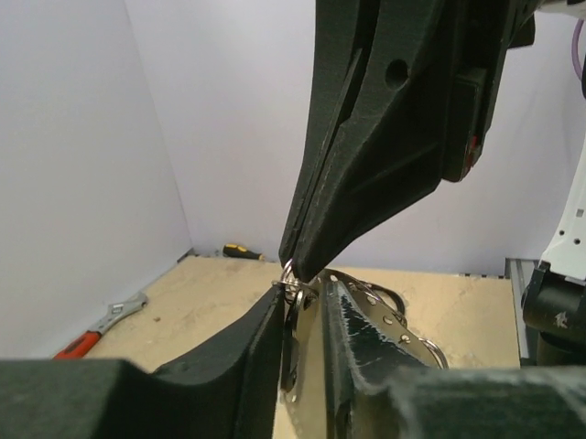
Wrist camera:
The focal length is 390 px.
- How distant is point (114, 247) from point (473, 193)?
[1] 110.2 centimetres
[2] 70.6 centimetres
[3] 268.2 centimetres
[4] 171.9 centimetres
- [2]
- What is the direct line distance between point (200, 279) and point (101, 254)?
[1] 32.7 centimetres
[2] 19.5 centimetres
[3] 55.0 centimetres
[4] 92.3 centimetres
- [2]
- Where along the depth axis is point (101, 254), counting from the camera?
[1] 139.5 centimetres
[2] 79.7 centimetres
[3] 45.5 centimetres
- [2]
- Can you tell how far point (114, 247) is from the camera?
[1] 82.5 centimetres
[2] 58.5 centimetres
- [1]
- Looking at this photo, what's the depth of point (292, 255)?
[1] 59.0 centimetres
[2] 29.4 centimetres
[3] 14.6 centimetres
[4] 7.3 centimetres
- [3]
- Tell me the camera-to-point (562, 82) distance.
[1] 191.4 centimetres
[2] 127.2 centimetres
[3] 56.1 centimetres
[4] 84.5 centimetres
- [3]
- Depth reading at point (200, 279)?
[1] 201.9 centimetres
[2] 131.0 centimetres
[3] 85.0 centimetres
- [3]
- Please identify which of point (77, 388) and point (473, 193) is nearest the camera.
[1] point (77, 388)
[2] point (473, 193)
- [1]
